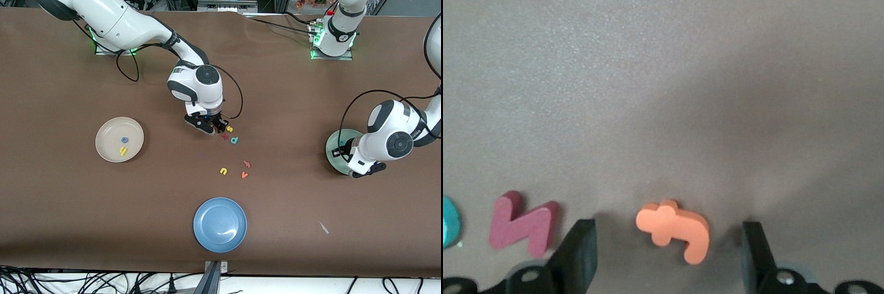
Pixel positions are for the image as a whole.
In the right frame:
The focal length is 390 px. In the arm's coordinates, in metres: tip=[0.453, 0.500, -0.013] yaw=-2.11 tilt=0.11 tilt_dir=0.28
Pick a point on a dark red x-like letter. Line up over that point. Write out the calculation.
Dark red x-like letter: at (523, 220)
Going straight down, the gripper lands at: (671, 239)
Gap right in the picture ≈ -0.059 m
Gap up in the picture ≈ 0.011 m
Picture right, in the arm's axes = (cos(yaw), sin(yaw)) = (cos(-2.11), sin(-2.11)) = (-0.513, -0.858)
Picture up, in the arm's axes = (-sin(yaw), cos(yaw)) = (0.858, -0.513)
Move = gap right × picture right + gap up × picture up = -0.059 × (-0.513, -0.858) + 0.011 × (0.858, -0.513) = (0.040, 0.045) m
Target = tip + move = (0.453, 0.500) + (0.040, 0.045) = (0.493, 0.545) m
Length of the move = √(0.040² + 0.045²) = 0.060 m
Lined up before moving (within 0.02 m)? 0.060 ≥ 0.02, so no
